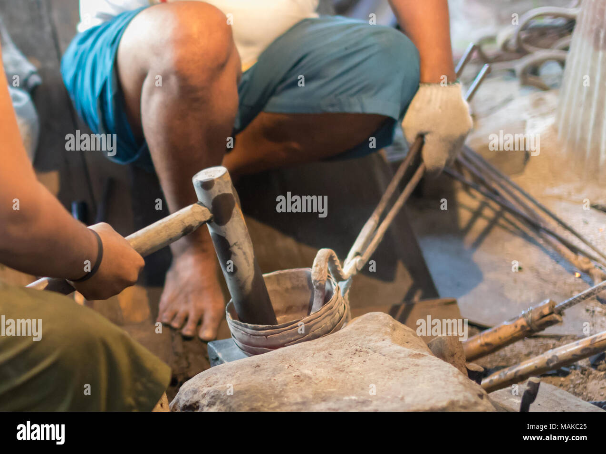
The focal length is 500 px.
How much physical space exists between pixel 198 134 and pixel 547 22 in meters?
2.13

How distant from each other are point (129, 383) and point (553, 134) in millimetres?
1784

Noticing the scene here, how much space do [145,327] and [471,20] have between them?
259 cm

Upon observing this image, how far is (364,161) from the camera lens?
5.18 feet

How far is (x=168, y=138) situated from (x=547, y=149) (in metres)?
1.44

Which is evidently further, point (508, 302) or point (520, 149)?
point (520, 149)

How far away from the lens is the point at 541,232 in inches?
60.9

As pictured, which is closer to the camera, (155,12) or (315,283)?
(315,283)

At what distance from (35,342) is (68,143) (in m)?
1.11

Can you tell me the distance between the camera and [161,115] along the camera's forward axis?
1.00 metres

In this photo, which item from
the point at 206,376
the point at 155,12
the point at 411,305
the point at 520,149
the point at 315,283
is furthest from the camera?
the point at 520,149

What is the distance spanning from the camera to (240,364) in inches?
28.5

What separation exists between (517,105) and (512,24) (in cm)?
59

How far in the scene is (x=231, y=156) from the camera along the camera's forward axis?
131 cm

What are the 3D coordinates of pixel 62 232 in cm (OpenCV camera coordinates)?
(-28, 1, 58)

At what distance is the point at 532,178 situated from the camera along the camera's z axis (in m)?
1.78

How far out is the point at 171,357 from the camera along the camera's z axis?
1109 mm

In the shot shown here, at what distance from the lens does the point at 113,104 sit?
113 centimetres

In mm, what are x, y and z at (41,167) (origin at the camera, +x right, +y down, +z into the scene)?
(-772, -176, 1462)

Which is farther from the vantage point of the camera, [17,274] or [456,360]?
[17,274]

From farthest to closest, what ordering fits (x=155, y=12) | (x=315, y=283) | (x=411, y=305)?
(x=411, y=305), (x=155, y=12), (x=315, y=283)

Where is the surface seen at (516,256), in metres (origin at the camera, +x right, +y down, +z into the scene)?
(0.65, 0.09, 1.51)

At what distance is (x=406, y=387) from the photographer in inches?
23.7
